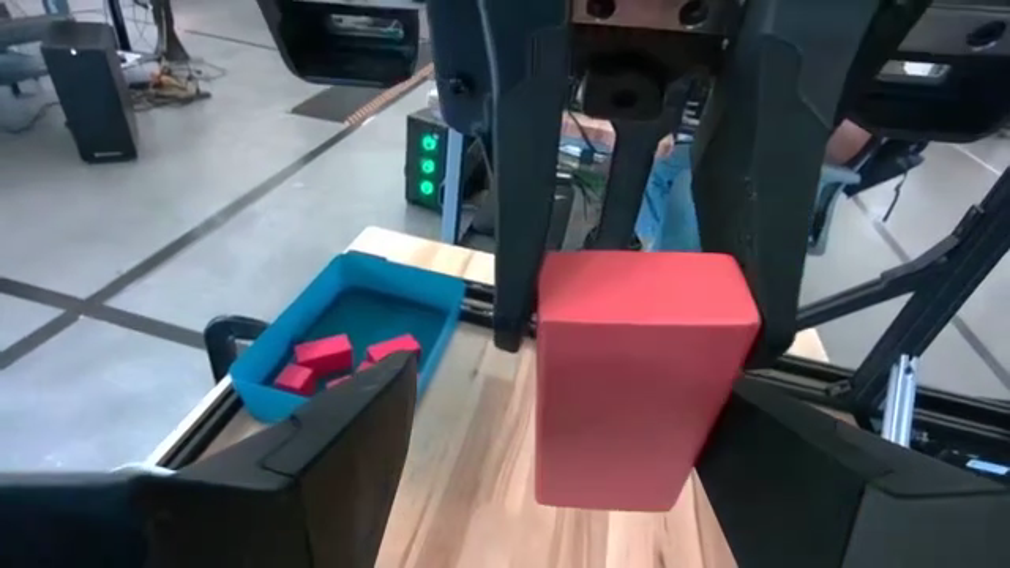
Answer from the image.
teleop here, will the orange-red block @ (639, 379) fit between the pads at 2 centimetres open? No.
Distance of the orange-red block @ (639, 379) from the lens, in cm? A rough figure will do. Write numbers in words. Eight centimetres.
